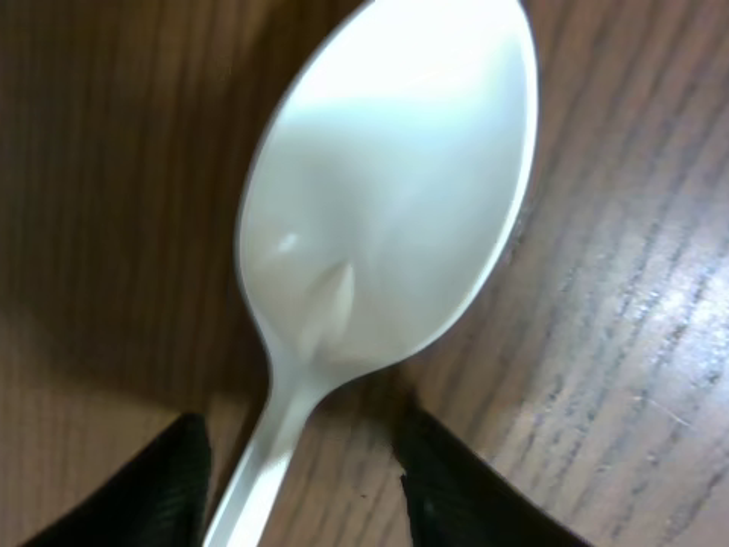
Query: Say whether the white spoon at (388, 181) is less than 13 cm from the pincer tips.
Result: Yes.
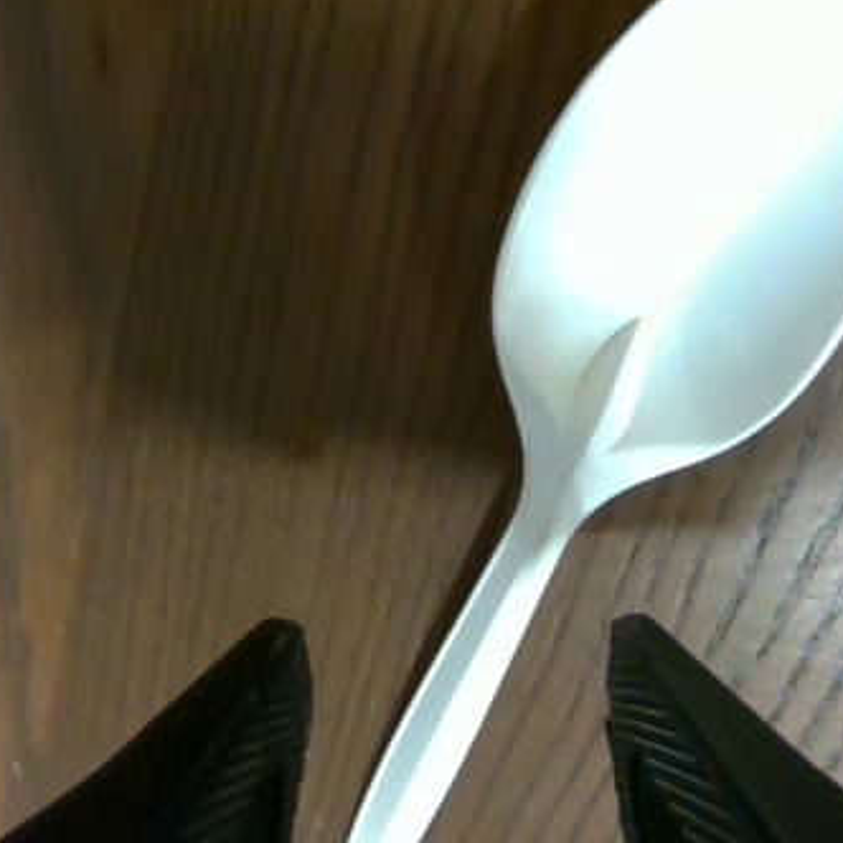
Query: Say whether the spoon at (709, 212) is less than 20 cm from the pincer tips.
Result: Yes.
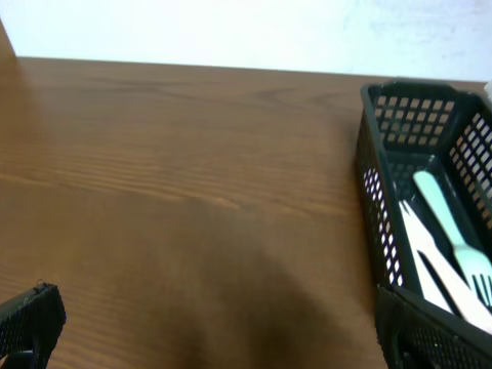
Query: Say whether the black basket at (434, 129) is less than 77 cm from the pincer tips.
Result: Yes.
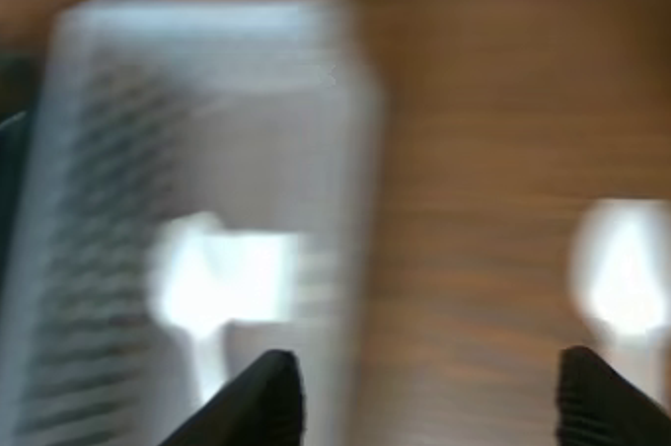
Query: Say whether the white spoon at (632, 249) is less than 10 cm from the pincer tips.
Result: No.
